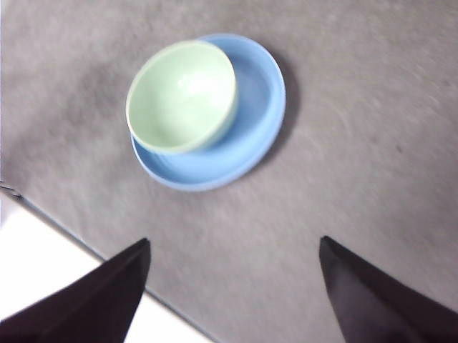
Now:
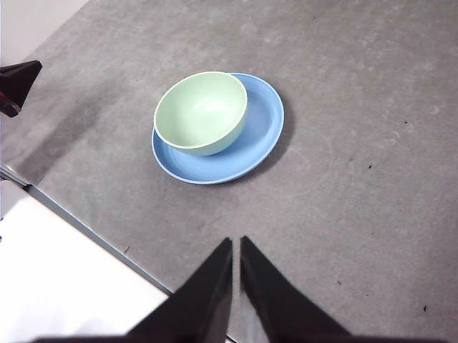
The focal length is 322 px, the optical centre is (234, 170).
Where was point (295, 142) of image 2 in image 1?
[302, 121]
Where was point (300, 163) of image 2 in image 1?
[310, 150]
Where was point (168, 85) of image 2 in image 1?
[145, 56]
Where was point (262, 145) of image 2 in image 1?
[262, 129]
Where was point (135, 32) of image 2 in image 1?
out of view
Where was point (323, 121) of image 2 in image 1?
[335, 90]
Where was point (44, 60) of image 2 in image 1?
[5, 39]
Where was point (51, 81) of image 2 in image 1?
[17, 64]
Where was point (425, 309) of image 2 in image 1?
out of view
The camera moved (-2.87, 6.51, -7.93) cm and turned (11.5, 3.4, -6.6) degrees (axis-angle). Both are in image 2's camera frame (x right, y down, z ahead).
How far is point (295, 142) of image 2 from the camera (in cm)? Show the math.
Same point in image 1: (302, 121)
Lens distortion: small
With the camera's turn undone = (302, 121) rotated by (-11.5, -3.4, 6.6) degrees = (283, 193)
Disparity in y = 193 - 142 = 51 px
Pixels from centre = 193 - 170 = 23 px
Depth = (focal length * move down - pixels from centre * move ahead) / disparity = (322 * 6.51 - 23 * (-7.93)) / 51 = (2096.22 - (-182.39)) / 51 = 2278.61 / 51 = 44.7 cm
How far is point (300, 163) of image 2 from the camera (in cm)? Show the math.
Same point in image 1: (310, 150)
Lens distortion: small
With the camera's turn undone = (310, 150) rotated by (-11.5, -3.4, 6.6) degrees = (289, 222)
Disparity in y = 222 - 163 = 59 px
Pixels from centre = 222 - 170 = 52 px
Depth = (focal length * move down - pixels from centre * move ahead) / disparity = (322 * 6.51 - 52 * (-7.93)) / 59 = (2096.22 - (-412.36)) / 59 = 2508.58 / 59 = 42.5 cm
